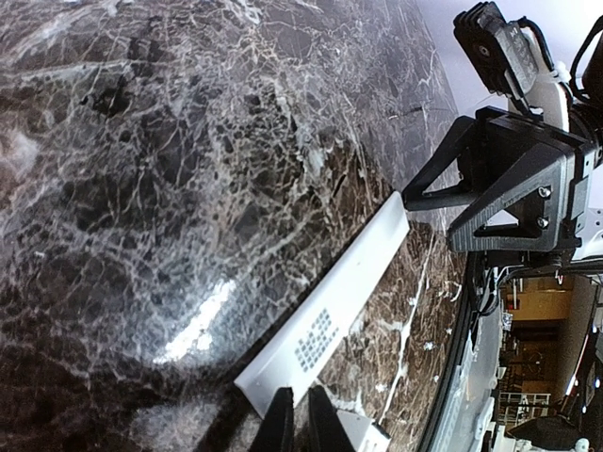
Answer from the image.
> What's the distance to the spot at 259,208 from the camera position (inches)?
The spot at 259,208 sits about 4.3 in away.
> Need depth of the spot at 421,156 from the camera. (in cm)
Somewhere near 25.4 cm.
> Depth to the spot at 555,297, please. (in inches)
It's 139.9 in away.
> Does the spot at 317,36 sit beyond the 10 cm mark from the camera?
yes
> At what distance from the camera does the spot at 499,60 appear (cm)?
Close to 13.0 cm.
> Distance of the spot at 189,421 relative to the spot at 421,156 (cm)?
Around 25.1 cm, point to point.
